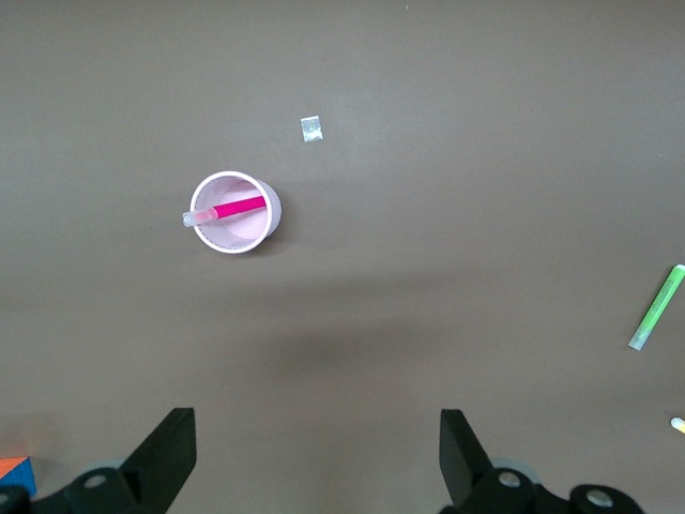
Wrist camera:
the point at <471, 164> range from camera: 545 millimeters
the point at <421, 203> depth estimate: 553 millimeters
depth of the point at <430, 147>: 541 millimeters
